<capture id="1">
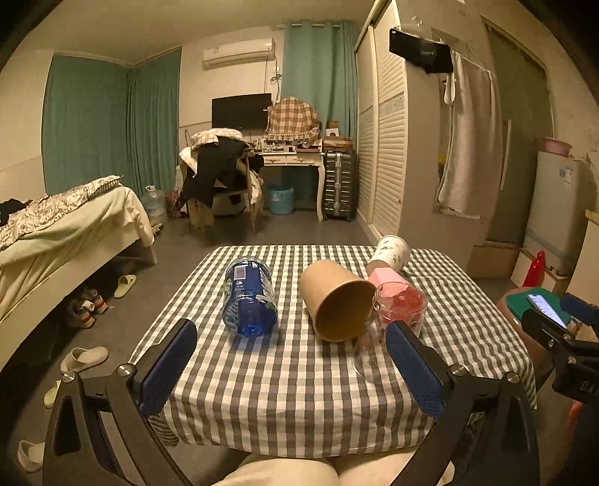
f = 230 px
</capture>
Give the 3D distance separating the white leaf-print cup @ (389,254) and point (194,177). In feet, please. 5.1
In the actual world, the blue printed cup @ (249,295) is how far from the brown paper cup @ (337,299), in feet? 0.4
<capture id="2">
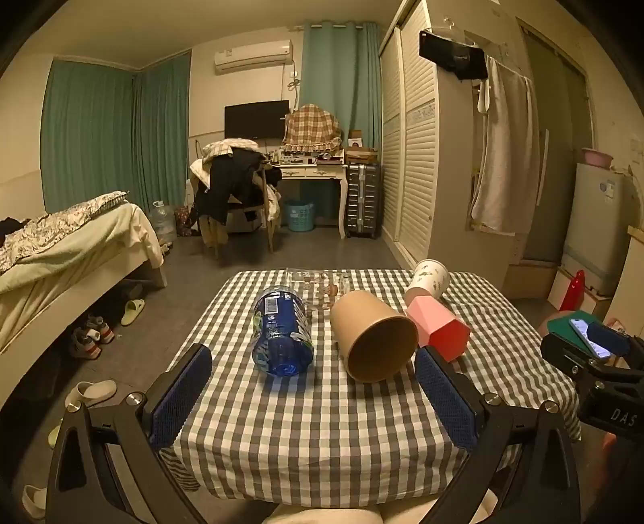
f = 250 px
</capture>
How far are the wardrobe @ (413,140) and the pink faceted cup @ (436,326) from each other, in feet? 5.3
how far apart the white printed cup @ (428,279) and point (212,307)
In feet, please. 1.2
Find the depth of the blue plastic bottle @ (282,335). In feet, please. 0.8
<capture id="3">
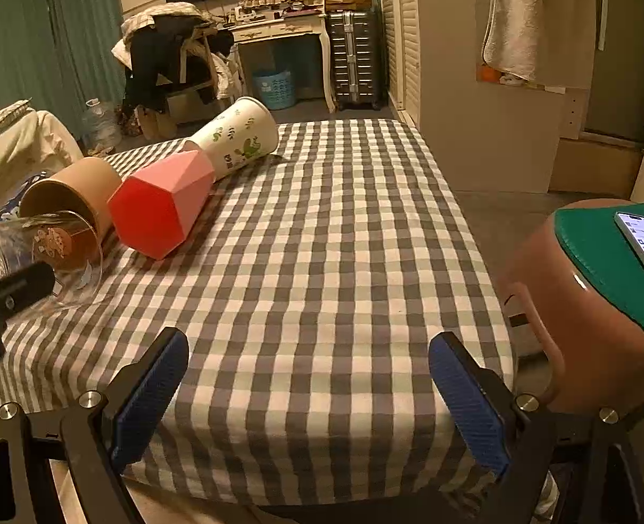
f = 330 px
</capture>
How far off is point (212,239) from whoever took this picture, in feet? 0.8
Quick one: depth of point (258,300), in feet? 0.6
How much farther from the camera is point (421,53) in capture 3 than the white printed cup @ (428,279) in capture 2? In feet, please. 1.6
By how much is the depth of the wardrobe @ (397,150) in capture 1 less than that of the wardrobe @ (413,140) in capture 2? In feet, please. 0.6
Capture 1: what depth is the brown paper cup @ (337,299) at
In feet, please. 1.0
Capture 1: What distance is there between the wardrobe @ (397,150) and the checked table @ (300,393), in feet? 4.8
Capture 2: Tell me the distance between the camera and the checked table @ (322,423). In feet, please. 0.7
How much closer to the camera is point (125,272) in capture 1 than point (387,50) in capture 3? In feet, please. 1.7
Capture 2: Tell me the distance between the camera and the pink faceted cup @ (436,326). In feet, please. 0.8
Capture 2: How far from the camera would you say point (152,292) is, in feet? 4.6
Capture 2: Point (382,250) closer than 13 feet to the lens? Yes.
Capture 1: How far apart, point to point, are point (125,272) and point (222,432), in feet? 5.3
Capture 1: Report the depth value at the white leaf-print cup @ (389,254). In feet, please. 1.2
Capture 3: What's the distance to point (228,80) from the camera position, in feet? 5.1
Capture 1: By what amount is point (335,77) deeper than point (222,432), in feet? 5.9
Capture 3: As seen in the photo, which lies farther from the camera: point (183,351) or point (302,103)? point (302,103)
